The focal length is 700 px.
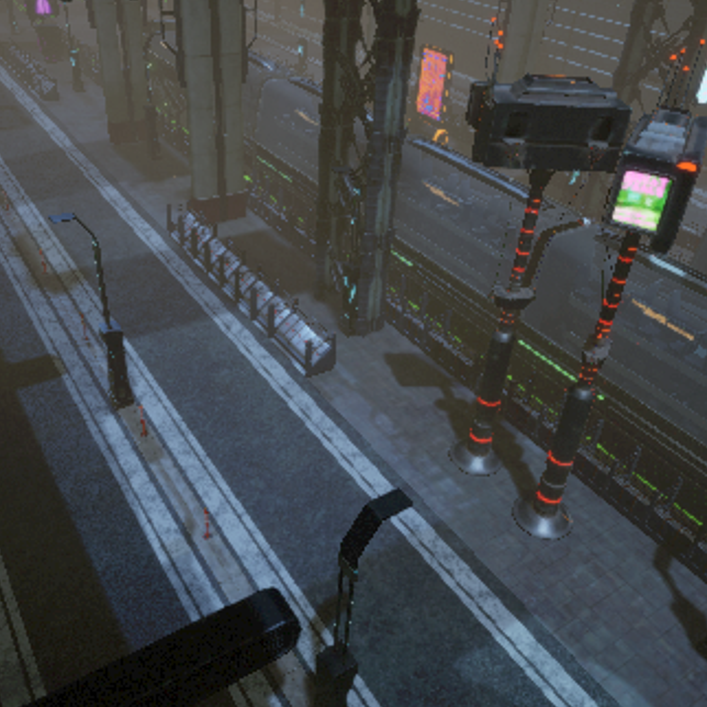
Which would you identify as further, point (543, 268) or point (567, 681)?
point (543, 268)

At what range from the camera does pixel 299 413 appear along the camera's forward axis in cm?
1960

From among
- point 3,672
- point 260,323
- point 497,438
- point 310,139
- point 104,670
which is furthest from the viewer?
point 310,139

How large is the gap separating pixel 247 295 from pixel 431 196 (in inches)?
276

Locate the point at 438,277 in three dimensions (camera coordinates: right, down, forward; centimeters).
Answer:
(281, -250, 2316)

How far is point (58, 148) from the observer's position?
34.9 meters

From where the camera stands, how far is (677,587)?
51.1 ft

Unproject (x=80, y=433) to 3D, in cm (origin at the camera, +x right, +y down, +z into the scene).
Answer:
(-712, 209, 1837)

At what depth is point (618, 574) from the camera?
1578 cm

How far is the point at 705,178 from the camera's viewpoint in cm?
3768

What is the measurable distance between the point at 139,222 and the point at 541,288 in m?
16.9

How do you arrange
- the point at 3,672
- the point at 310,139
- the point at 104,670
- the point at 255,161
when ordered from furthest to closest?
the point at 255,161 > the point at 310,139 > the point at 3,672 > the point at 104,670

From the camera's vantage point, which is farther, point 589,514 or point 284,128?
point 284,128

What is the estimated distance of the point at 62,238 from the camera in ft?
89.2

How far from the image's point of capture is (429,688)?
13298mm

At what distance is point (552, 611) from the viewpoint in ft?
48.8

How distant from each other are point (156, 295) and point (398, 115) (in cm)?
1048

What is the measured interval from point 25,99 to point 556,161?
37.3 metres

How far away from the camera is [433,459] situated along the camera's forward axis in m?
18.4

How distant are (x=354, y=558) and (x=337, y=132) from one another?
1552 cm

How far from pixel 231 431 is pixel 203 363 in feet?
10.6

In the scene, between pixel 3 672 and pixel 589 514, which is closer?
pixel 3 672

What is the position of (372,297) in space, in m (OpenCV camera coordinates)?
(0.61, -1.77, 22.24)
